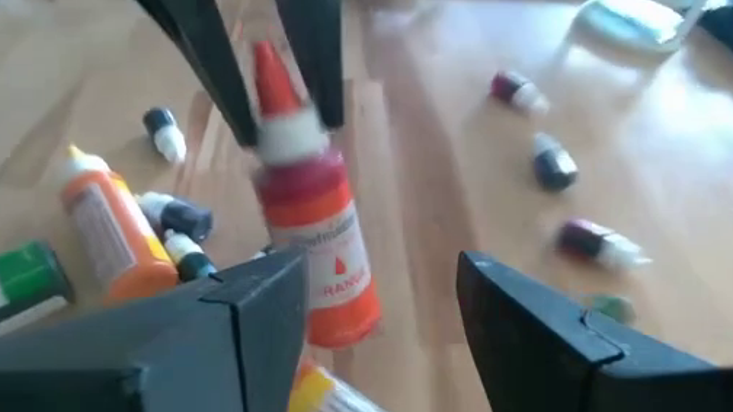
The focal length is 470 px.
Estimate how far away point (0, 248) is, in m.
0.25
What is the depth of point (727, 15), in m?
0.48
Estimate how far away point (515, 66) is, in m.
0.42
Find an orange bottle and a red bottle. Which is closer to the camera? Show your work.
Orange bottle: pixel (134, 268), depth ≈ 21.4 cm
Red bottle: pixel (301, 178), depth ≈ 15.5 cm
Compare the depths: 15.5 < 21.4
Answer: red bottle
